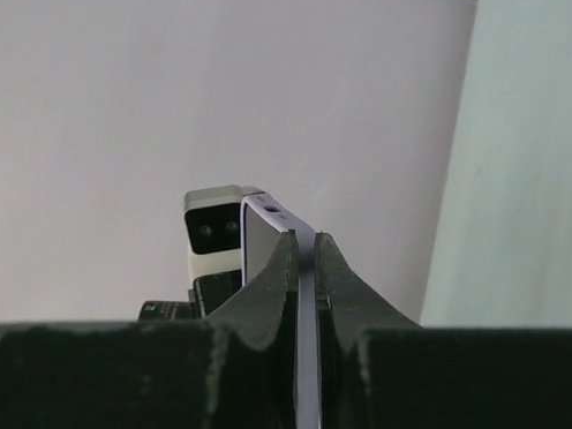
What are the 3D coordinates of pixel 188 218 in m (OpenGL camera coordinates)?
(-0.065, -0.002, -0.307)

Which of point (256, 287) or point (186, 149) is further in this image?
point (186, 149)

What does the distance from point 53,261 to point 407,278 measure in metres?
0.594

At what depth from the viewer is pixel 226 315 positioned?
8.4 cm

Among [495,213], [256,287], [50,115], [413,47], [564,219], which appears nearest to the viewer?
[256,287]

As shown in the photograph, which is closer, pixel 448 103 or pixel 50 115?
pixel 50 115

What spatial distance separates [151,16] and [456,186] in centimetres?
56.9

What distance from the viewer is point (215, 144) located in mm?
759

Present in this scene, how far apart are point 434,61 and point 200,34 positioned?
1.371 ft

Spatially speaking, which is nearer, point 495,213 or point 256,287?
point 256,287

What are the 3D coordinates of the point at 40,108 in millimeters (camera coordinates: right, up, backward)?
(-386, 167, -723)

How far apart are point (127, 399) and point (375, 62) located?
822mm

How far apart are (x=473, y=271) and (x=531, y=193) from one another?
0.493 ft

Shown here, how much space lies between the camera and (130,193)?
0.746 meters

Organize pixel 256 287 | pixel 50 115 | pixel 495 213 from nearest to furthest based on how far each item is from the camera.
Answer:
1. pixel 256 287
2. pixel 495 213
3. pixel 50 115

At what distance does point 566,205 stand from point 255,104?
1.633 feet

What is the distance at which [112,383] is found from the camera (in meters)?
0.033

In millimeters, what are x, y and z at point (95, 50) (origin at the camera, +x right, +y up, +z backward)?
(-307, 265, -728)

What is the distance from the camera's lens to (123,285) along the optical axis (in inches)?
29.64

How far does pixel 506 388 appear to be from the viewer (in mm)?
31

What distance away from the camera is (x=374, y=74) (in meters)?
0.785

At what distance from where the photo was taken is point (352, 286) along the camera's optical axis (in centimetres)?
9.7

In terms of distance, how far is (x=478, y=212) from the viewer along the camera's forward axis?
628 mm
